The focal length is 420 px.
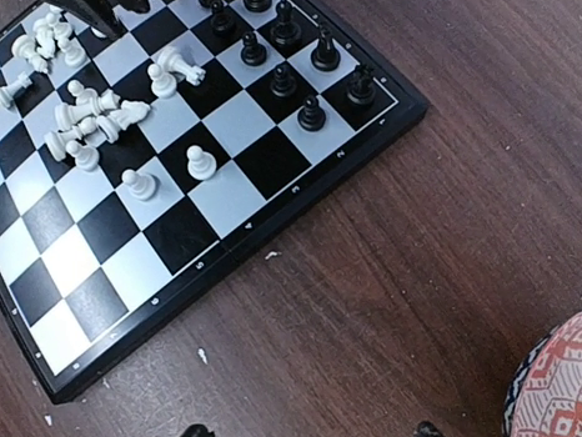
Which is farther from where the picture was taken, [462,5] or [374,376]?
[462,5]

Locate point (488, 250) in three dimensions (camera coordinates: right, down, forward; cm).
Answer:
(11.5, 1.9, 22.9)

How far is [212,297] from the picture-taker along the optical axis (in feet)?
0.760

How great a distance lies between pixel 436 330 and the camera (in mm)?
221

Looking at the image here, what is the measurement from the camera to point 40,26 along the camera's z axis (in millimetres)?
255

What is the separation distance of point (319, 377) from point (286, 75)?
0.549 feet

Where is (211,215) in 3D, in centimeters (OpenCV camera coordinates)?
(-4.3, -0.2, 22.6)

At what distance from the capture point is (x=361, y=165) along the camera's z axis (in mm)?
235

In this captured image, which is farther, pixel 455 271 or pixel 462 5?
pixel 462 5

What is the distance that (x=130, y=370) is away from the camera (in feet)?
0.735

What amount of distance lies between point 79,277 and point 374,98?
19.8cm

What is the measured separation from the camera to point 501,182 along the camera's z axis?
23.8cm

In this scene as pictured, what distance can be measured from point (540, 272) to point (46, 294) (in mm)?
295

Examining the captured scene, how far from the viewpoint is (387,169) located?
9.58 inches

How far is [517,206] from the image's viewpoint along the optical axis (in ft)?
0.767

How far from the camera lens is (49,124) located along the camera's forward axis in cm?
24.6

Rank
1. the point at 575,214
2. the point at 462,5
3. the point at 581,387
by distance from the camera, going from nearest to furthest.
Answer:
the point at 581,387 → the point at 575,214 → the point at 462,5

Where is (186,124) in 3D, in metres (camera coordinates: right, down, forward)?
(-0.061, -0.055, 0.239)

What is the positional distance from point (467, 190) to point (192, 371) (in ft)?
0.625

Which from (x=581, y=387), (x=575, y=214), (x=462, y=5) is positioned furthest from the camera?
(x=462, y=5)

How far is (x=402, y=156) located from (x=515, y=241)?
0.086 m

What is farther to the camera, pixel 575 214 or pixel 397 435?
pixel 575 214
